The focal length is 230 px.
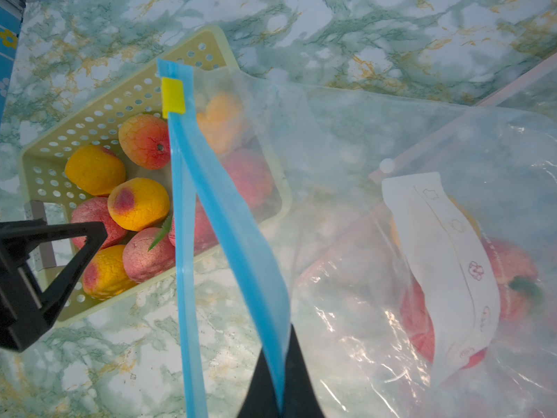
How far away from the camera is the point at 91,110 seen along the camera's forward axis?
0.277 m

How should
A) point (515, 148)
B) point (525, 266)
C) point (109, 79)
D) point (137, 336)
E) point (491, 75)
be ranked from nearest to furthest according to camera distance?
point (525, 266) < point (515, 148) < point (491, 75) < point (137, 336) < point (109, 79)

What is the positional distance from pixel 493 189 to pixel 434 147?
0.223 ft

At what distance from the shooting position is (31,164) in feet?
0.936

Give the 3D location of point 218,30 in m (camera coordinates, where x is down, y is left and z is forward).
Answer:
(-0.176, 0.064, 0.241)

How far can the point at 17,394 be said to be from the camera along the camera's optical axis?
33.3 cm

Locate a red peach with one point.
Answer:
(509, 267)

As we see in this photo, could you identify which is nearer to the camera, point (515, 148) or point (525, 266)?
point (525, 266)

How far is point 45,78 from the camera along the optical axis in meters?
0.391

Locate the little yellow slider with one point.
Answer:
(172, 96)

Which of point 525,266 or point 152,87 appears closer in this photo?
point 525,266

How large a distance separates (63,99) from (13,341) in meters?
0.406

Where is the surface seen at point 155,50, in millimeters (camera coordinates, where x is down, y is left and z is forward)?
(-233, 195, 358)

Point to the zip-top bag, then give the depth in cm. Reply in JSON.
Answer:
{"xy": [340, 145], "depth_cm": 28.9}

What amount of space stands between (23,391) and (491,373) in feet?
1.911

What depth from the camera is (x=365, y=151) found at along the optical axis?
28.5 cm

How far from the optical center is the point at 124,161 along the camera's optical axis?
0.340 meters

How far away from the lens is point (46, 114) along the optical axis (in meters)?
0.381

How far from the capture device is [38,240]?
0.146 metres

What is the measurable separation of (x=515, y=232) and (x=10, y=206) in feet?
2.252
